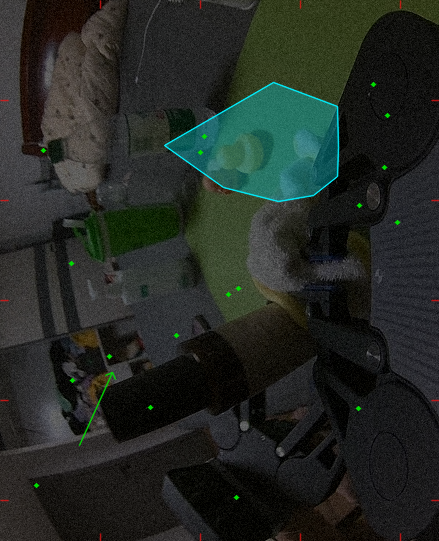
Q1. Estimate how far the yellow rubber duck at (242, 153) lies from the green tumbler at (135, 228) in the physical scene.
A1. 24.7 centimeters.

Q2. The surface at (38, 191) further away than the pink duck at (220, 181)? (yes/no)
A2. Yes.

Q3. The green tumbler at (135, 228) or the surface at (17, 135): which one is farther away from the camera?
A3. The surface at (17, 135).

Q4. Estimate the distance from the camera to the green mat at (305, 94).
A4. 19.7 centimeters.

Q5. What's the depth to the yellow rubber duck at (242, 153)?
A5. 26.6 centimeters.

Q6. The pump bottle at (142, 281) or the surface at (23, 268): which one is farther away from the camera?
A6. The surface at (23, 268).

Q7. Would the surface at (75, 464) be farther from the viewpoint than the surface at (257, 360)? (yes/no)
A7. Yes.

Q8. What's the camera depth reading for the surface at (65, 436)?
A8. 192.7 centimeters.

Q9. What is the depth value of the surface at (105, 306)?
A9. 232.9 centimeters.

